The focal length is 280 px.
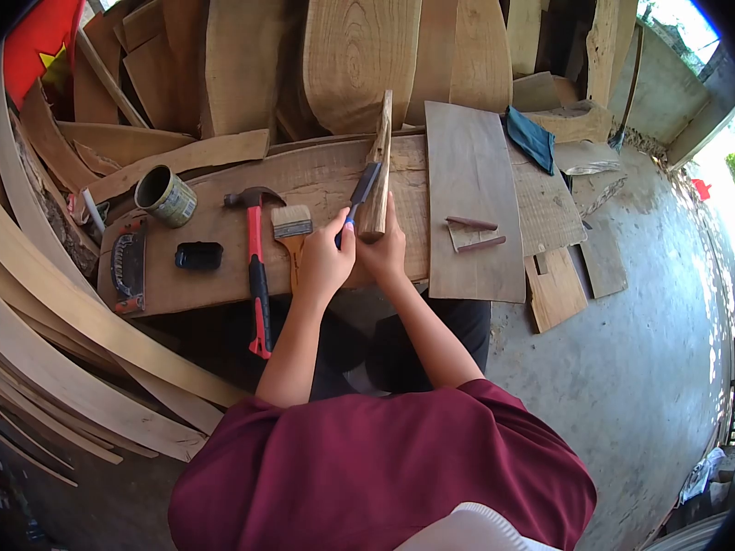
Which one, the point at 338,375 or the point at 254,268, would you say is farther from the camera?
the point at 338,375

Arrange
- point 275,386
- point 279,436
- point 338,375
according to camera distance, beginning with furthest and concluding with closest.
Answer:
1. point 338,375
2. point 275,386
3. point 279,436

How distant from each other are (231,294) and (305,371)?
22.7 cm

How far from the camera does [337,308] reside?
75.9cm

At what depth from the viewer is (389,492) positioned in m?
0.169

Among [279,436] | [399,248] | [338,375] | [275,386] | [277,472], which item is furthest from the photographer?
[338,375]

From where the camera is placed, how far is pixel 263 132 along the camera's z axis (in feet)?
1.846

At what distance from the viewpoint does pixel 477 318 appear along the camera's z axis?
569 millimetres

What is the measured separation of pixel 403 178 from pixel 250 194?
0.311 m

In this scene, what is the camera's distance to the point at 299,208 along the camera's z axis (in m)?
0.523

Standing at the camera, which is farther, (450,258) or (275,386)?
(450,258)

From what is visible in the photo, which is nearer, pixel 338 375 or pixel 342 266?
pixel 342 266

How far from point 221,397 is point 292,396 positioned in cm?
39.5

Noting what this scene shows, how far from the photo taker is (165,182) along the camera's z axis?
415 mm

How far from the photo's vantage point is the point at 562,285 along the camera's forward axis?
81.3 cm

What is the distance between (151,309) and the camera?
0.479 meters

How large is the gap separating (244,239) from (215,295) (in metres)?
0.122

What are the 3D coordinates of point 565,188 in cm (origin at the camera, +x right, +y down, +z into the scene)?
(51.1, -22.7, 57.3)

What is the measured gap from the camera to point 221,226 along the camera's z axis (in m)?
0.525

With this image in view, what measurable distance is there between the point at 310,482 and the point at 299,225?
1.429 ft

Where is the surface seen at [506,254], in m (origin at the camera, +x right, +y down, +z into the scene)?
(0.274, -0.042, 0.510)

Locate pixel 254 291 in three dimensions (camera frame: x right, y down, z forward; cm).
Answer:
(-20.1, 2.8, 47.5)

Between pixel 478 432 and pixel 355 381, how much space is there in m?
0.433
